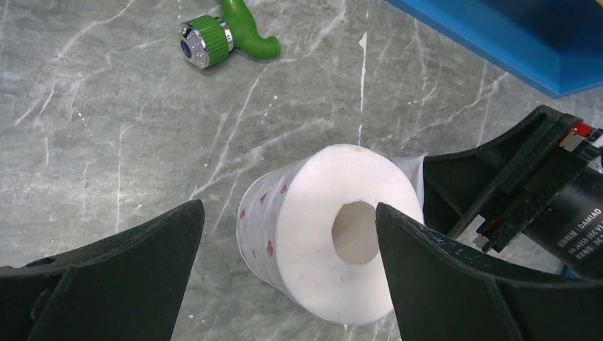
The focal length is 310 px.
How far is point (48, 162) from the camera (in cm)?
22.3
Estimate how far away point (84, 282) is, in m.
0.07
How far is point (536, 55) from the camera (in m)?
0.48
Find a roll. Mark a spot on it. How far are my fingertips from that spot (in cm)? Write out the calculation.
Where the fingertips would meet: pixel (288, 208), depth ≈ 14.9 cm
Roll: pixel (334, 227), depth ≈ 18.8 cm
Ahead = object depth − fingertip depth = 18.8 − 14.9 = 3.9 cm
Right of the fingertips ≈ 2.7 cm
Down from the fingertips ≈ 1.6 cm
Straight-line distance = √(ahead² + right² + down²) = √(3.9² + 2.7² + 1.6²) = 5.0 cm
